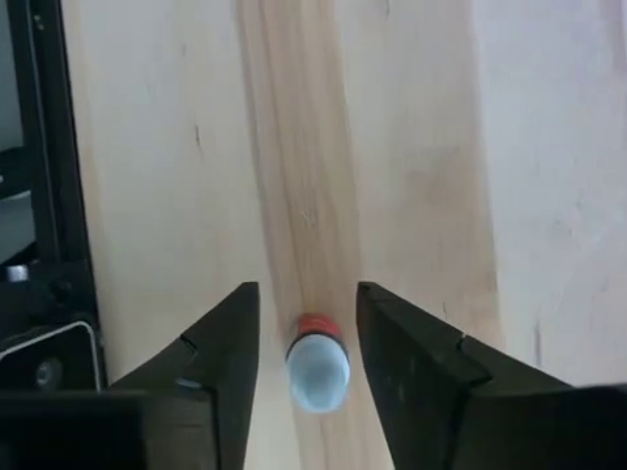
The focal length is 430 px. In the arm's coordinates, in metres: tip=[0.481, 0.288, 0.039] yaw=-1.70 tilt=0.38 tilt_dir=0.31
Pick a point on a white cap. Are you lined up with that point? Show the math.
White cap: pixel (318, 358)
Where the gripper would land: (326, 284)
Offset right in the picture ≈ 0.000 m
Offset up in the picture ≈ -0.015 m
Picture right, in the arm's axes = (cos(yaw), sin(yaw)) = (cos(-1.70), sin(-1.70)) = (-0.129, -0.992)
Picture up, in the arm's axes = (-sin(yaw), cos(yaw)) = (0.992, -0.129)
Move = offset right · picture right + offset up · picture up = 0.000 · (-0.129, -0.992) + (-0.015) · (0.992, -0.129) = (-0.015, 0.002) m
New position = tip + move = (0.481, 0.288) + (-0.015, 0.002) = (0.466, 0.290) m
Length of the move = √((-0.015)² + 0.002²) = 0.015 m
Lined up (within 0.02 m)? 0.015 < 0.02, so yes
